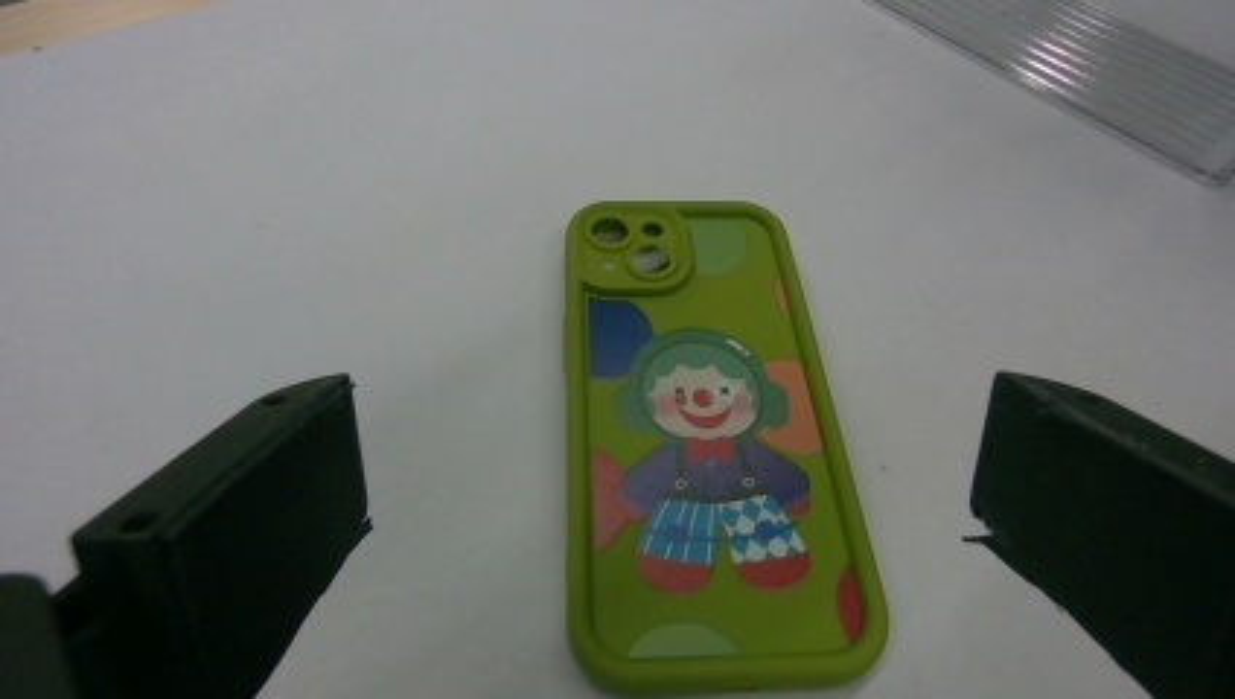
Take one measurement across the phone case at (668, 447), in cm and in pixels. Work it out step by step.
Actual span ≈ 7.5 cm
Edge pixels: (570, 449), (844, 446)
Span in pixels = sqrt((844 - 570)^2 + (449 - 446)^2) = 274 px
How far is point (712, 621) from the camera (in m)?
0.146
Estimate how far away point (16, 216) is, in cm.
21.8
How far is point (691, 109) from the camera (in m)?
0.275
